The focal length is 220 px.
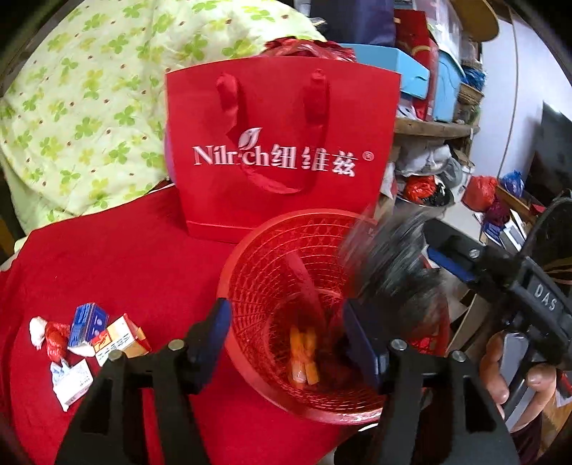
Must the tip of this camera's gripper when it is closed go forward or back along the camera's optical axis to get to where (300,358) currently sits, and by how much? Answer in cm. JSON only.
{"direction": "forward", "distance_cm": 12.0}

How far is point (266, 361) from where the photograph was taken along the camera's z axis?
253mm

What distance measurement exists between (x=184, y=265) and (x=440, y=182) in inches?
54.32

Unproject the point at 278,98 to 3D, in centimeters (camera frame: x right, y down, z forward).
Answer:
(-1.0, -19.6, 24.6)

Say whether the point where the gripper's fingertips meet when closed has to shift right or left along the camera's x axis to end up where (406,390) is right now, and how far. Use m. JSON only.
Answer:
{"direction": "right", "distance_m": 0.039}

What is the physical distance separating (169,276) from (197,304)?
89 mm

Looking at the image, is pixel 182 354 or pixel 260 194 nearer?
pixel 182 354

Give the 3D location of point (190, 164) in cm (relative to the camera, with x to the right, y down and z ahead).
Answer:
(-16.3, -13.9, 33.2)

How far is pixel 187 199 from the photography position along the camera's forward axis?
0.38m

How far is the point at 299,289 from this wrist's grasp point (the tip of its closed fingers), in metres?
0.20

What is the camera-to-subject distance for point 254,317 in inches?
9.98

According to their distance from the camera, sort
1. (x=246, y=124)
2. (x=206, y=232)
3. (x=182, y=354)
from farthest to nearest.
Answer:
(x=206, y=232), (x=246, y=124), (x=182, y=354)

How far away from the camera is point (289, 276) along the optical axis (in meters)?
0.31

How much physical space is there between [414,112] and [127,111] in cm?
108.1

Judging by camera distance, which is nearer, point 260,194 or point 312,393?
point 312,393

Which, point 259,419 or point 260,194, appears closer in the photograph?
point 259,419

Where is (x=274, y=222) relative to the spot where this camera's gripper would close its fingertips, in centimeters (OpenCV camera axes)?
(-1.3, -6.2, 12.3)

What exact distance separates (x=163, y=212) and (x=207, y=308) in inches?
13.53

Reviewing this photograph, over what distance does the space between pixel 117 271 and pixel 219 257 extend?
0.24m

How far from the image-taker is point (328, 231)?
289 mm

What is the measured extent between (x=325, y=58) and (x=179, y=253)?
41.8 cm

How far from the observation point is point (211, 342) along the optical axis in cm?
8.5

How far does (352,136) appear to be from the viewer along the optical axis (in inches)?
10.50

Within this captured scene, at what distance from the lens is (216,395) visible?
0.741 feet

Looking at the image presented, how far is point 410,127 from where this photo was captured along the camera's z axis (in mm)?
469

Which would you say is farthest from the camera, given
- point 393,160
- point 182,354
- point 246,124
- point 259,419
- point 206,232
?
point 393,160

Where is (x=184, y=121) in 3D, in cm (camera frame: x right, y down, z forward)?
(-16.1, -19.7, 28.2)
